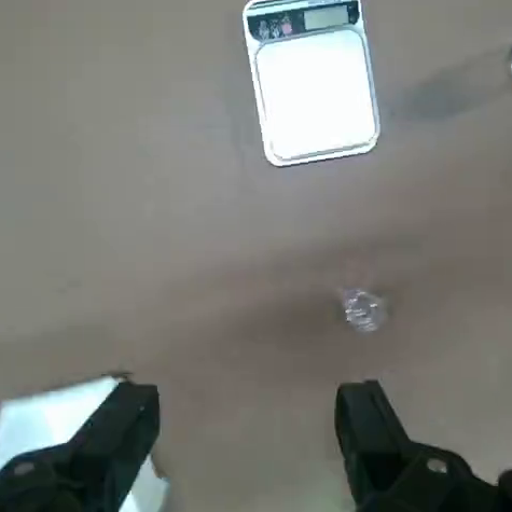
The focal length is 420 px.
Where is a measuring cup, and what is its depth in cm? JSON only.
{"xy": [363, 308], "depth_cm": 59.9}
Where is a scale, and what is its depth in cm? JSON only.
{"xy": [313, 86], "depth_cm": 52.1}
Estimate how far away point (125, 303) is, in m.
0.59
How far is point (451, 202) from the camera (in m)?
0.58
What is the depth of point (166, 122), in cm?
54.8
